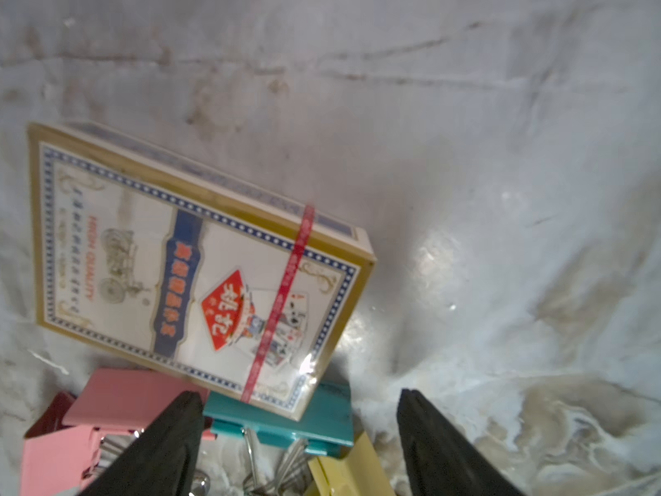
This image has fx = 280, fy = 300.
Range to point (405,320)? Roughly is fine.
99 millimetres.
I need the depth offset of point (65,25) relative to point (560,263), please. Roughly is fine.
-26 millimetres.
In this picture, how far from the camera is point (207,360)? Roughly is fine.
81 millimetres.
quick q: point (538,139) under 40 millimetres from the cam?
No.
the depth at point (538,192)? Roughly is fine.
84 millimetres.
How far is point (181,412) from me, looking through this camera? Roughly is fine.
77 millimetres.
